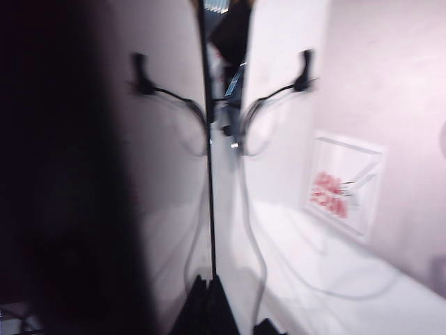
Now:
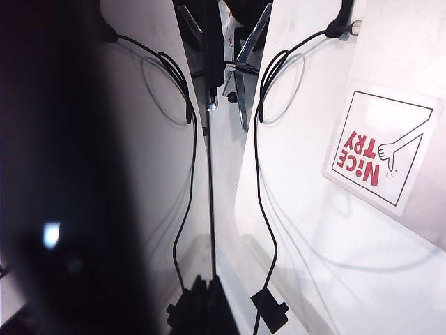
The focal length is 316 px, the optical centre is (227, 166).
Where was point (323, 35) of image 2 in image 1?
[291, 89]
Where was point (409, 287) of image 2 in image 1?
[383, 309]
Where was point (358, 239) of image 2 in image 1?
[338, 267]
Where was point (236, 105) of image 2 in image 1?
[231, 138]
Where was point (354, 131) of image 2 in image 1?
[323, 171]
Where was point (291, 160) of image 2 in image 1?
[276, 196]
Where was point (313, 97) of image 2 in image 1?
[288, 140]
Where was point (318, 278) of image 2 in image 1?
[309, 306]
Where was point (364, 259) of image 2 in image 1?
[344, 285]
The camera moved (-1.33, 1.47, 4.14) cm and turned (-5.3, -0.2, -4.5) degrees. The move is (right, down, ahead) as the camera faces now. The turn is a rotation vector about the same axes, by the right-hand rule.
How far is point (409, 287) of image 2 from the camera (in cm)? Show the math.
Match in image 1: (383, 309)
Lens distortion: small
Corrected for the turn = (383, 309) rotated by (5.3, 0.2, 4.5) degrees = (368, 287)
Shift in x = 368 − 409 = -41 px
Pixels from centre = 368 − 227 = 141 px
Depth = (focal length × move right − pixels from centre × move ahead) / shift = (316 × (-1.33) − 141 × 4.14) / (-41) = (-420.28 − 583.74) / (-41) = -1004.02 / (-41) = 24.5 cm
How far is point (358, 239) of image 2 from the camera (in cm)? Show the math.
Match in image 1: (338, 267)
Lens distortion: small
Corrected for the turn = (338, 267) rotated by (5.3, 0.2, 4.5) degrees = (329, 244)
Shift in x = 329 − 358 = -29 px
Pixels from centre = 329 − 227 = 102 px
Depth = (focal length × move right − pixels from centre × move ahead) / shift = (316 × (-1.33) − 102 × 4.14) / (-29) = (-420.28 − 422.28) / (-29) = -842.56 / (-29) = 29.1 cm
